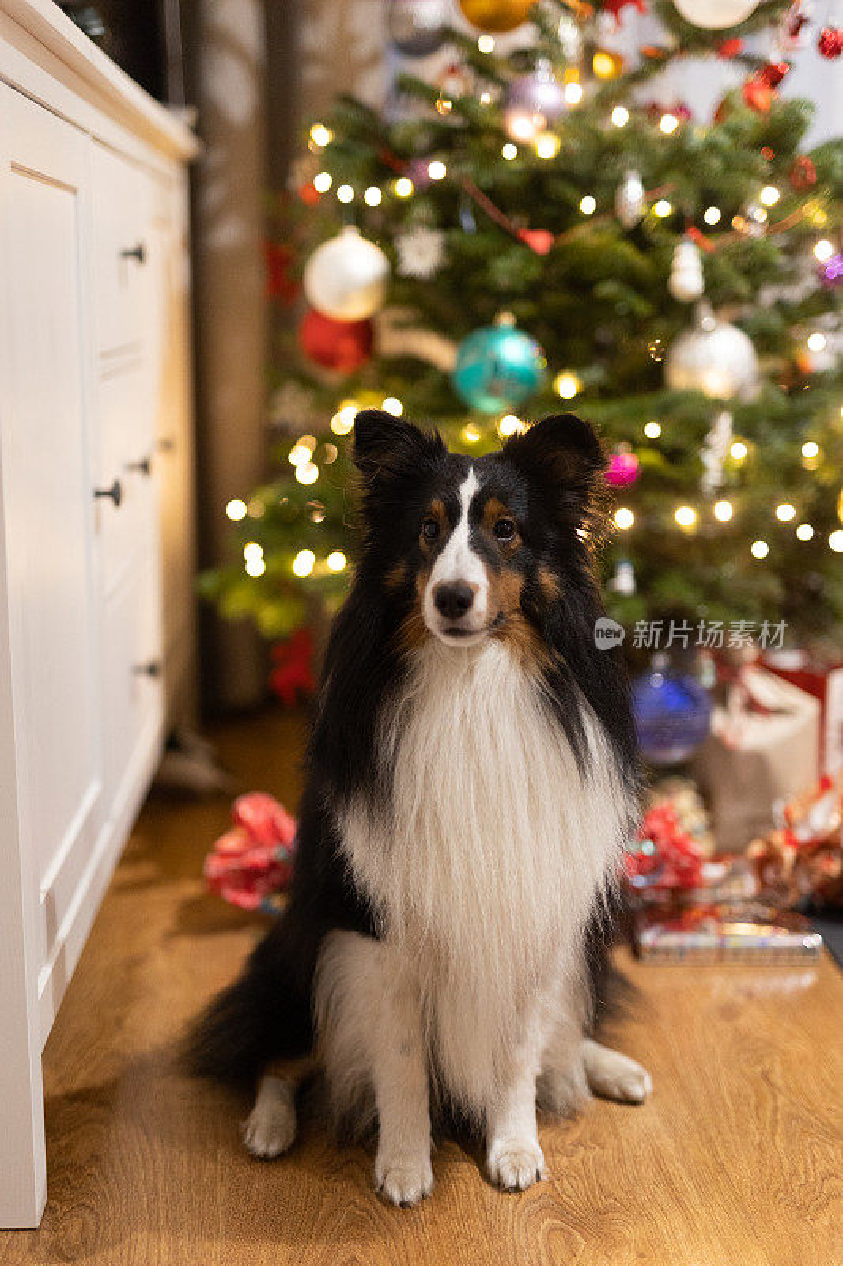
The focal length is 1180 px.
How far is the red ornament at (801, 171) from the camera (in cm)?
227.1
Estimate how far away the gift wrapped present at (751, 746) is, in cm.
251.6
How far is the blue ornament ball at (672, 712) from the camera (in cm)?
239.3
